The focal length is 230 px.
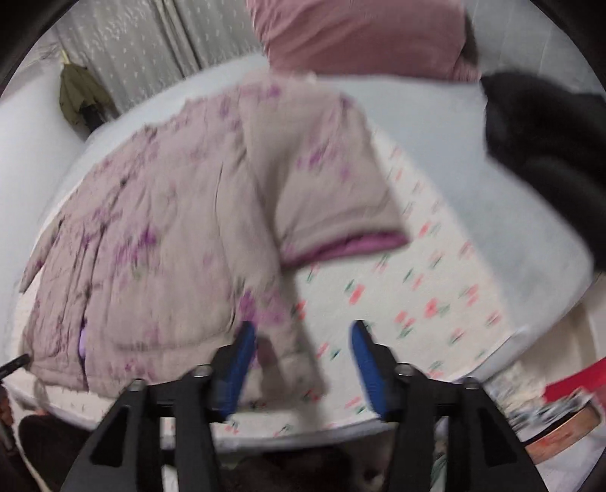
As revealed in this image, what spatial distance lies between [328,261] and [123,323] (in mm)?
211

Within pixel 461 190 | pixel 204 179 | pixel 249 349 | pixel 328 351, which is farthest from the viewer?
pixel 204 179

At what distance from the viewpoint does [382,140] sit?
0.259m

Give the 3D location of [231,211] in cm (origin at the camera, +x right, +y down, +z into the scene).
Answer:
(-6.1, -4.5, 19.5)

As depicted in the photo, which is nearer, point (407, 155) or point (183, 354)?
point (183, 354)

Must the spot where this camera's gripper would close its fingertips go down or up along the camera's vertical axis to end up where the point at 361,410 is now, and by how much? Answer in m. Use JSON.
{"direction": "down", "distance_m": 0.061}

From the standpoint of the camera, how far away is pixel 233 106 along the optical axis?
1.207 ft

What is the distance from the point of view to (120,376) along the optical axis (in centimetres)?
15.6

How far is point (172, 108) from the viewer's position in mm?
583

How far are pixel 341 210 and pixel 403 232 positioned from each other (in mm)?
57

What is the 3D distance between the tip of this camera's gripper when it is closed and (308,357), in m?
0.038

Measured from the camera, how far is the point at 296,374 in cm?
14.2

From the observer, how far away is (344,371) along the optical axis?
5.70 inches

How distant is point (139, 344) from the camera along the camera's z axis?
0.168 m

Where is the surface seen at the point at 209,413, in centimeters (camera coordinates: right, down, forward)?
(-3.0, 4.9, 6.1)

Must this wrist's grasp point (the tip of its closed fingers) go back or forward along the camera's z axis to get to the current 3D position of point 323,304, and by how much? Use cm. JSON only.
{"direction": "forward", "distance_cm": 4.2}

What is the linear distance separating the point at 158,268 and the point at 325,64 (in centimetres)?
59.9

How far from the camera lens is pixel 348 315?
0.534 feet

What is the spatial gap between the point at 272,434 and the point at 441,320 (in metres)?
0.145

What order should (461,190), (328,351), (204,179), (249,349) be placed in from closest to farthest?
(249,349), (328,351), (461,190), (204,179)

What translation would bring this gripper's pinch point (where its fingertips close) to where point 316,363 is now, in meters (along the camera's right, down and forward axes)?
(0.010, 0.033, 0.022)

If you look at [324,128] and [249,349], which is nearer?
[249,349]

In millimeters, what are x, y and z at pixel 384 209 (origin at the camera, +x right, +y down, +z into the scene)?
(73, -46, 191)

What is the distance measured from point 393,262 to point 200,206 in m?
0.191

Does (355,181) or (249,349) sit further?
(355,181)

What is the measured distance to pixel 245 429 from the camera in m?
0.134

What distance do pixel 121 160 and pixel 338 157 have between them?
52.9 centimetres
